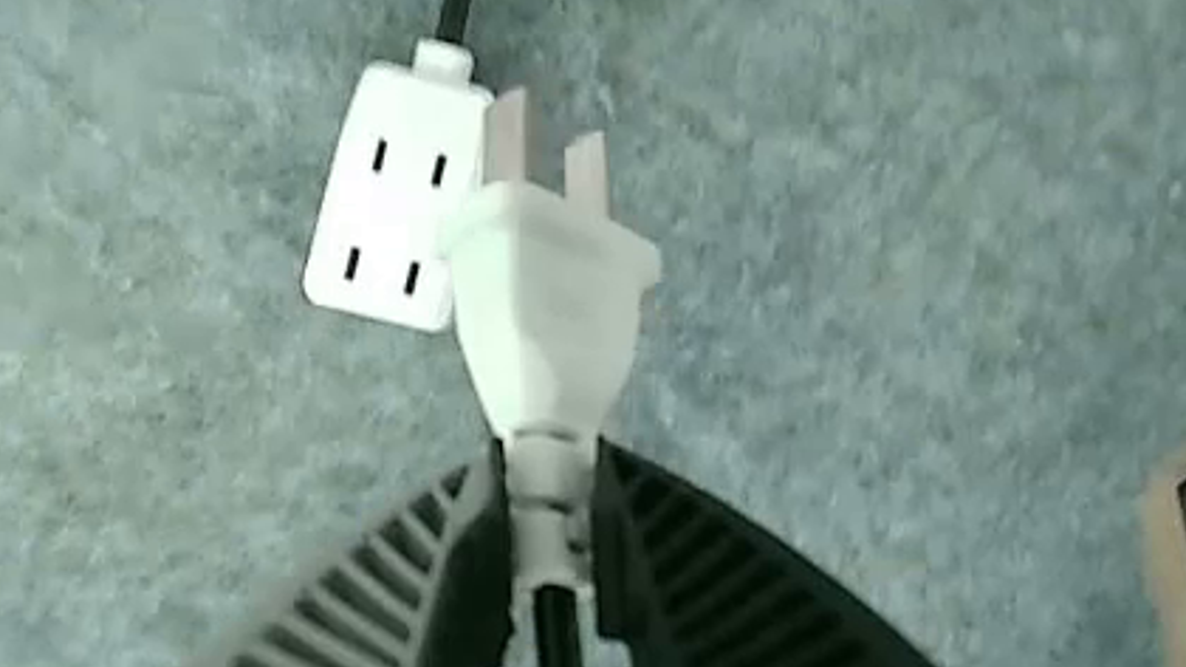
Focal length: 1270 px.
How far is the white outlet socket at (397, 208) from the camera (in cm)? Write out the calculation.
Physical size ~ 5.8 cm
Edges: (372, 316), (436, 44)
Apparent size = sqrt((436 - 372)**2 + (316 - 44)**2) = 279 px
Depth = focal length * physical size / apparent size = 1270 * 5.8 / 279 = 26.4 cm
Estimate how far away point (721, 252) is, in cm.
27.1
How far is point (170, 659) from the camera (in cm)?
26.6
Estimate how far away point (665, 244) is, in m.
0.27
